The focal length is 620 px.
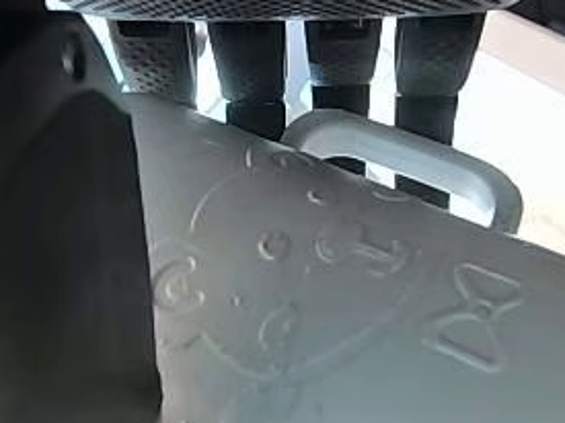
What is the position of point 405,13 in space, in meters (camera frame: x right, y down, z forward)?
(0.018, -0.029, 0.091)

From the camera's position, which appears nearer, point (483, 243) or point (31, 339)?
point (31, 339)

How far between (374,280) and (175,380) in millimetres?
30

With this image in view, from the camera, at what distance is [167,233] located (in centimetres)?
9.5

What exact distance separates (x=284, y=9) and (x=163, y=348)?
0.050m

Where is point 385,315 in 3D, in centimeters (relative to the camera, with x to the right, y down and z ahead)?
(1.3, 1.4, 8.0)

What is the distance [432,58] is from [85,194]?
0.294ft

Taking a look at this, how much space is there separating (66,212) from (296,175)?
0.048m

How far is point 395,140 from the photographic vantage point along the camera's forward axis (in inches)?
4.91

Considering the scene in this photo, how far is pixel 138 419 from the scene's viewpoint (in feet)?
0.207

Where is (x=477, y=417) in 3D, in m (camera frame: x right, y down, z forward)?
(0.023, 0.024, 0.073)

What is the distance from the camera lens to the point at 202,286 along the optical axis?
8.9 centimetres

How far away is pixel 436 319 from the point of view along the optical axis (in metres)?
0.079

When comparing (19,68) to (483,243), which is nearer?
(19,68)

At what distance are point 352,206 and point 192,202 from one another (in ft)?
0.083

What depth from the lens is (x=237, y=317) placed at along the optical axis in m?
0.084

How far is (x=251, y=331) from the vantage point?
0.082 meters

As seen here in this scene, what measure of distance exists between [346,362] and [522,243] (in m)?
0.030

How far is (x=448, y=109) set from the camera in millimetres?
133

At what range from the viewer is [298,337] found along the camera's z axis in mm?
80
